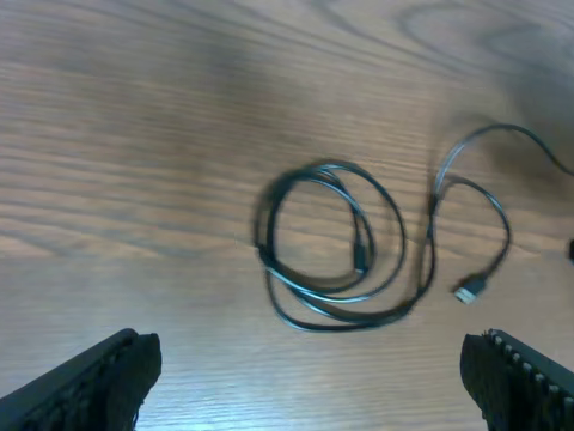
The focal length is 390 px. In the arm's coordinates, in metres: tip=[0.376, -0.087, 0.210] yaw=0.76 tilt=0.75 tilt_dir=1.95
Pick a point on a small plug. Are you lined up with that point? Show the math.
Small plug: pixel (471, 286)
Spot straight below the gripper: (217, 320)
Offset right in the picture ≈ 0.228 m
Offset up in the picture ≈ 0.031 m
Picture right, in the arm's axes = (cos(yaw), sin(yaw)) = (cos(0.76), sin(0.76)) = (0.725, 0.689)
Picture up, in the arm's axes = (-sin(yaw), cos(yaw)) = (-0.689, 0.725)
Move = offset right × picture right + offset up × picture up = 0.228 × (0.725, 0.689) + 0.031 × (-0.689, 0.725) = (0.144, 0.180) m
Goal = tip + move = (0.376, -0.087) + (0.144, 0.180) = (0.520, 0.093) m
Length of the move = √(0.144² + 0.180²) = 0.231 m
Lined up (within 0.02 m)? 0.231 ≥ 0.02, so no
